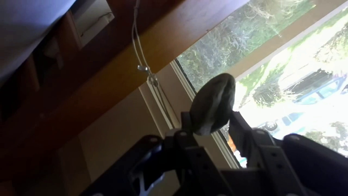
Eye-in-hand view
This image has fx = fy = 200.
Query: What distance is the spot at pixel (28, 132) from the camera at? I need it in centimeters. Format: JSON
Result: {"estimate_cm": 23}
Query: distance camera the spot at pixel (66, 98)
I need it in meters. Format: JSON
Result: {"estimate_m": 0.21}
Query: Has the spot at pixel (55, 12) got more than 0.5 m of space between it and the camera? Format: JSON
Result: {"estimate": false}
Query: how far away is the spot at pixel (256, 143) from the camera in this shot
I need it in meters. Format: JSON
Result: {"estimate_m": 0.11}
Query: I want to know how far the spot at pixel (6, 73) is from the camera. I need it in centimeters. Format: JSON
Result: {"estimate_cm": 29}
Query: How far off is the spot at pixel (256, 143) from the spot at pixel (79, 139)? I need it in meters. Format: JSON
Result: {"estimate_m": 0.34}
